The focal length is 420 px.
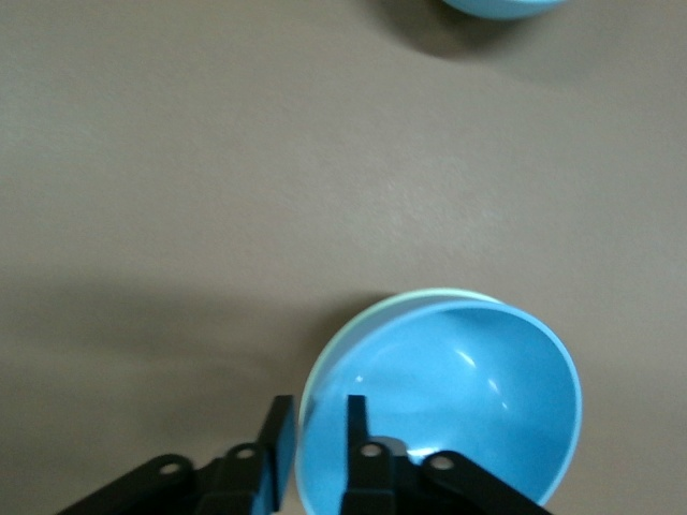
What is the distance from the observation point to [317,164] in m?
0.244

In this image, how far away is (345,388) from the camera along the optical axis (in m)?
0.209

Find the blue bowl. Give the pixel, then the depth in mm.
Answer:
(461,408), 223 mm

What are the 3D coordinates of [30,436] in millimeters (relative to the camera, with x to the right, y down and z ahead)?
(-177, 98, 232)

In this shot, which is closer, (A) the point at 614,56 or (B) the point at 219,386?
(B) the point at 219,386

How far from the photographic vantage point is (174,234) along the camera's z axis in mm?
236

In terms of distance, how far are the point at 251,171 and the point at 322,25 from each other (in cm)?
9.5

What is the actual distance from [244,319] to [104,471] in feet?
0.388

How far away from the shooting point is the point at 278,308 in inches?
9.66

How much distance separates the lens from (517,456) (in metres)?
0.201

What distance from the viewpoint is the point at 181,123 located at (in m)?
0.234

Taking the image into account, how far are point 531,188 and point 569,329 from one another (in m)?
0.095

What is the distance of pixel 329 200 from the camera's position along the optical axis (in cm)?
24.6

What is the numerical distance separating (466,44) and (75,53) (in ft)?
0.734

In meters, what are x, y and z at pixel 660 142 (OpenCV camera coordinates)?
(0.206, -0.079, 0.271)

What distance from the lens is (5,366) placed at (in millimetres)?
228

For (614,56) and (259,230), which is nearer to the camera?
(259,230)

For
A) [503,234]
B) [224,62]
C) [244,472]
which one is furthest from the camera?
[503,234]
